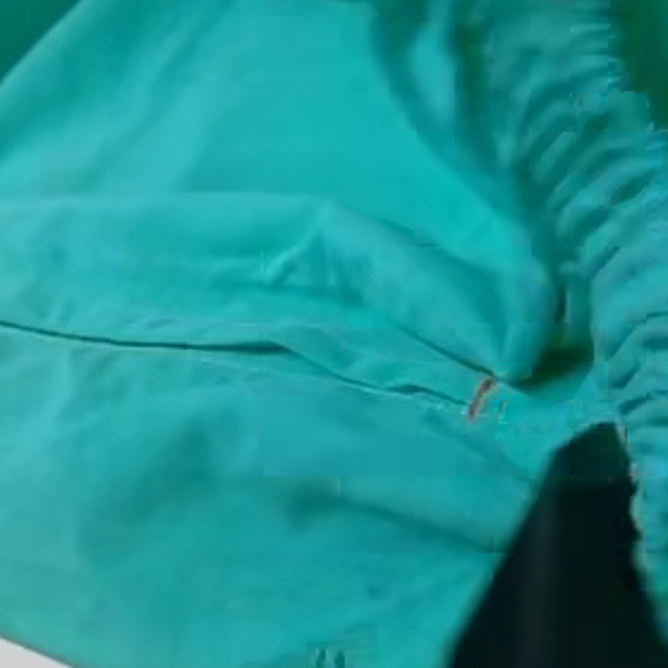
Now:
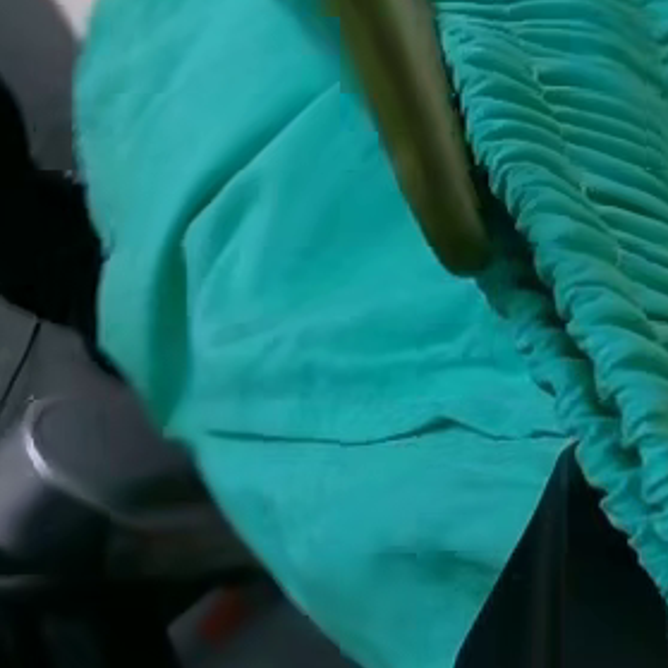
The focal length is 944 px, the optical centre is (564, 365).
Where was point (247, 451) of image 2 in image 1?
moved
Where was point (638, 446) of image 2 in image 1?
moved
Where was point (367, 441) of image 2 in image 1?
moved
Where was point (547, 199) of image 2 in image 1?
moved
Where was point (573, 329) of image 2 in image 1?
moved
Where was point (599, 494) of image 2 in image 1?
on the gripper
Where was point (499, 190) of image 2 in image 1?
moved
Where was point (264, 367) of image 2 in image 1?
moved
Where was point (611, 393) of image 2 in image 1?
moved
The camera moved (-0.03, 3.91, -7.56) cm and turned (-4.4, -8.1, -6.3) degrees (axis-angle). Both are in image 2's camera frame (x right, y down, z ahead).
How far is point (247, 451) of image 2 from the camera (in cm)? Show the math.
Same point in image 1: it moved, so can't triangulate
Depth ≈ 15.0 cm
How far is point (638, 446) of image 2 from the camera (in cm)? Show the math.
Same point in image 1: it moved, so can't triangulate
Depth ≈ 6.9 cm
